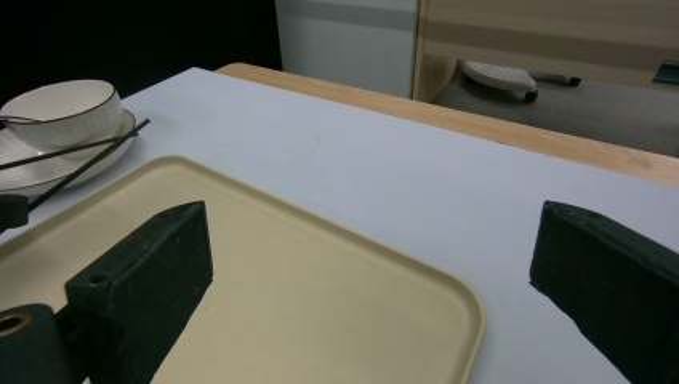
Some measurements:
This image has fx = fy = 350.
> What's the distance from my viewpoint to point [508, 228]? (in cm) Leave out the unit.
30.3
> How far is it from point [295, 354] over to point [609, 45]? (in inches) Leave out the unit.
52.8
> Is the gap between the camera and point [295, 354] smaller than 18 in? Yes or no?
yes
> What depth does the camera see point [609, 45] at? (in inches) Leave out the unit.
42.3
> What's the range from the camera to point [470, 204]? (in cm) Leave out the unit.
32.9
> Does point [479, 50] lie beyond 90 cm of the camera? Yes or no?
yes
